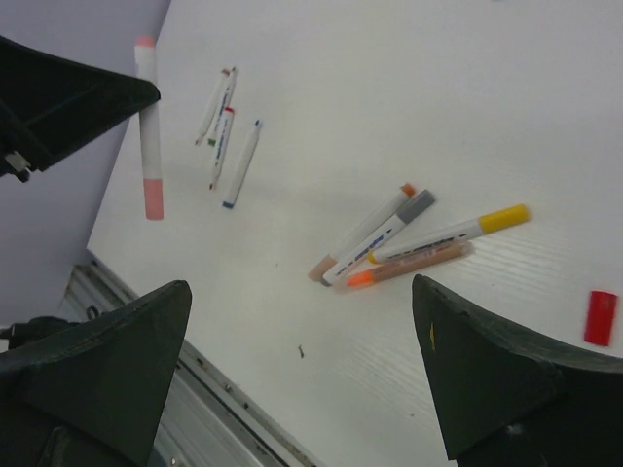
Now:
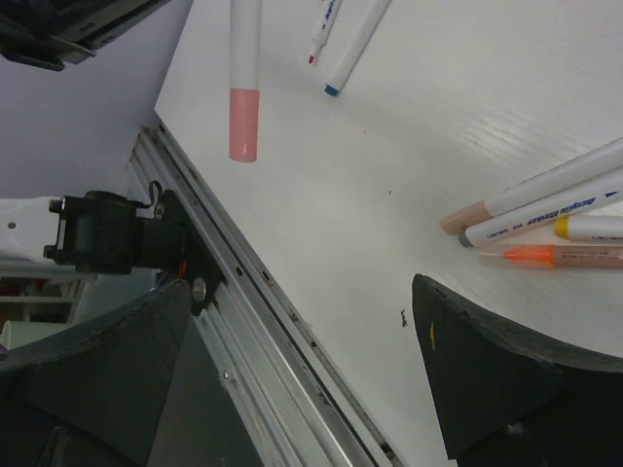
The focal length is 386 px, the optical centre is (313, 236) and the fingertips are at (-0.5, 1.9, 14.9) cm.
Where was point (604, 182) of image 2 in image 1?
[385, 225]
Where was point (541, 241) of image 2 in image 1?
[364, 269]
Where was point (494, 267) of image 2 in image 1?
[344, 293]
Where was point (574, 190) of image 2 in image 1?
[373, 233]
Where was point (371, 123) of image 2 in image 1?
[256, 222]
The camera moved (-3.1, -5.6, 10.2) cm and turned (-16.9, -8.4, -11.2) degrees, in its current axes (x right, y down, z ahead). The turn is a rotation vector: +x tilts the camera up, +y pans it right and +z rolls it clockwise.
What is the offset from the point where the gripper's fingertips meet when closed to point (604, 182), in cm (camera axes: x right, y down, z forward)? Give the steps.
In image 1: (385, 225)
Lens distortion: small
Without the rotation = (385, 225) rotated by (16.9, 8.4, 11.2) degrees = (464, 126)
Disparity in x = 464 - 604 = -140 px
Pixels from centre = 464 - 313 = 151 px
Depth = (focal length × move right - pixels from centre × move ahead) / disparity = (386 × (-3.1) - 151 × 10.2) / (-140) = (-1196.6 - 1540.2) / (-140) = -2736.8 / (-140) = 19.5 cm
Right of the camera ≈ 14.9 cm
Down from the camera ≈ -2.8 cm
Offset = (right, down, depth) - fingertips = (14.9, -2.8, 19.5) - (-0.5, 1.9, 14.9) = (15.4, -4.7, 4.6) cm
Between the fingers? no
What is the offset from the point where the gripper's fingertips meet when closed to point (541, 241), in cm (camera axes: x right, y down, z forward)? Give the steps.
In image 1: (364, 269)
Lens distortion: small
Without the rotation = (364, 269) rotated by (16.9, 8.4, 11.2) degrees = (428, 169)
Disparity in x = 428 - 541 = -113 px
Pixels from centre = 428 - 313 = 115 px
Depth = (focal length × move right - pixels from centre × move ahead) / disparity = (386 × (-3.1) - 115 × 10.2) / (-113) = (-1196.6 - 1173) / (-113) = -2369.6 / (-113) = 21.0 cm
Right of the camera ≈ 12.6 cm
Down from the camera ≈ 0.3 cm
Offset = (right, down, depth) - fingertips = (12.6, 0.3, 21.0) - (-0.5, 1.9, 14.9) = (13.1, -1.6, 6.1) cm
Between the fingers? no
